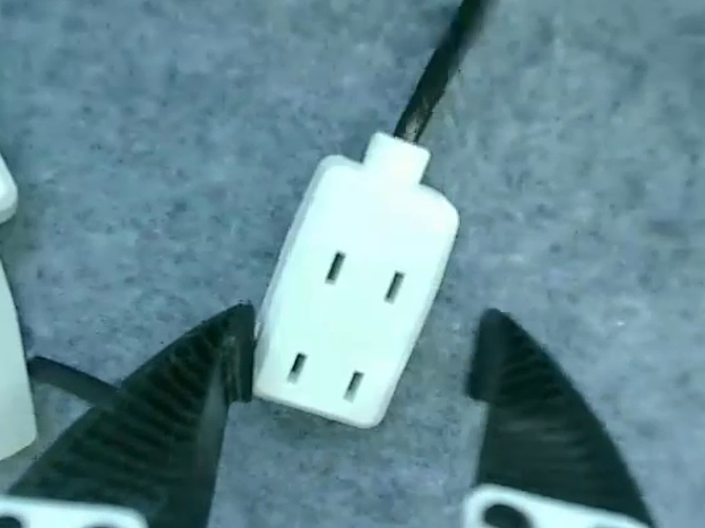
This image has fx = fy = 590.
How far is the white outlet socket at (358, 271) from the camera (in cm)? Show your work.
Real span ≈ 5.3 cm
Edge pixels: (308, 411), (406, 141)
Span in pixels = √((406 - 308)² + (411 - 141)²) = 287 px
Distance from the camera = focal length × real span / span in pixels = 590 × 5.3 / 287 = 10.9 cm
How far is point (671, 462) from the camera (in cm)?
12.5
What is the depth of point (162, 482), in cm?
8.2
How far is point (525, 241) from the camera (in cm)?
11.9
